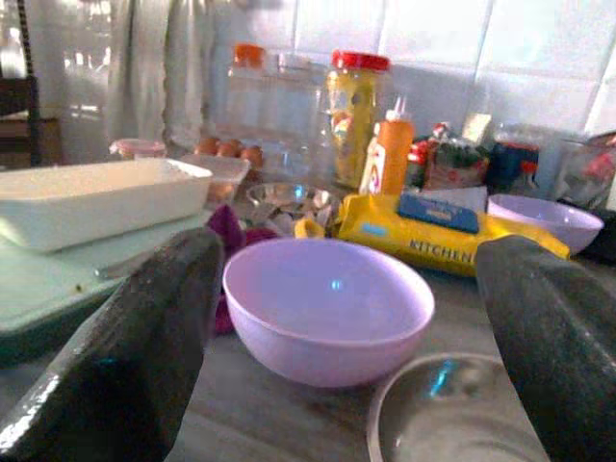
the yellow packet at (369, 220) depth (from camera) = 17 inches.
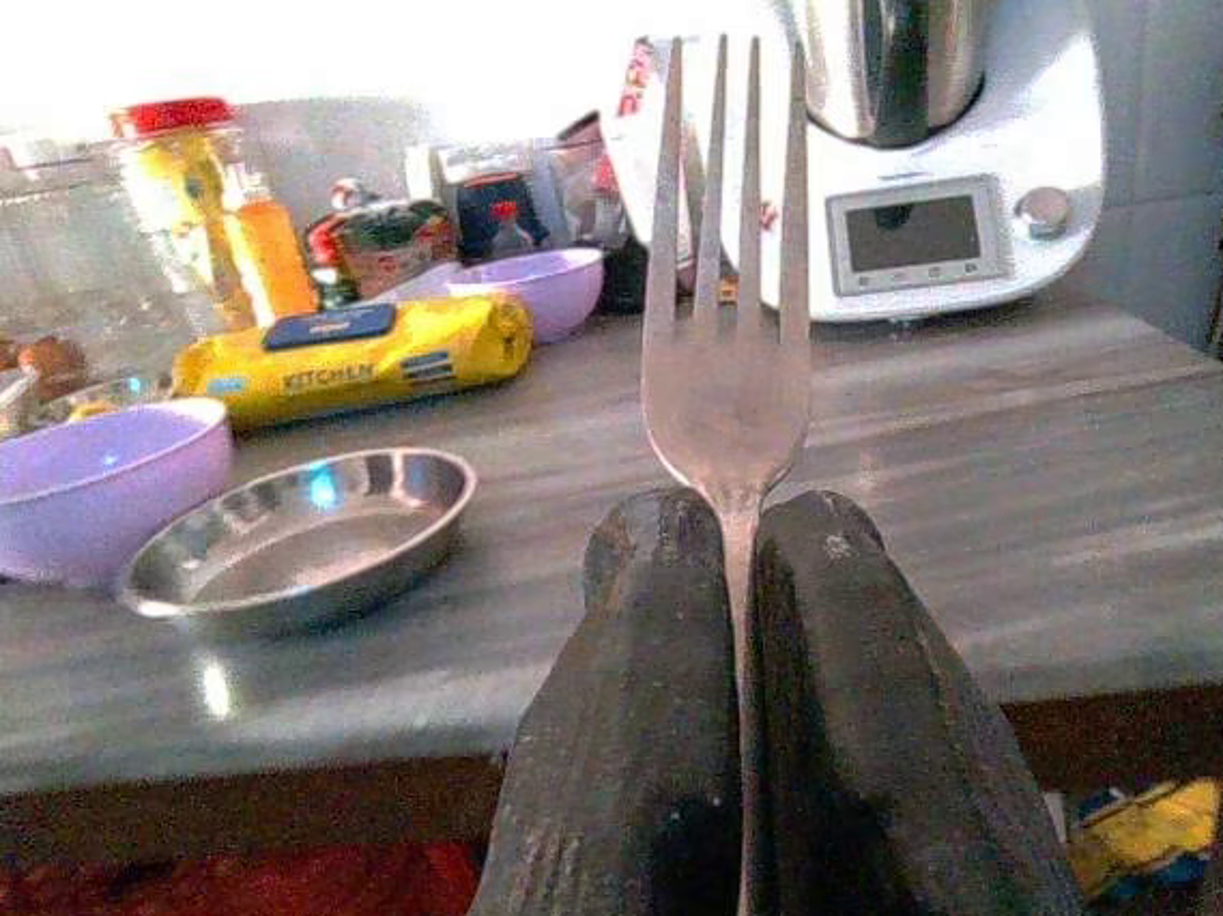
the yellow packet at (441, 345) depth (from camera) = 24 inches.
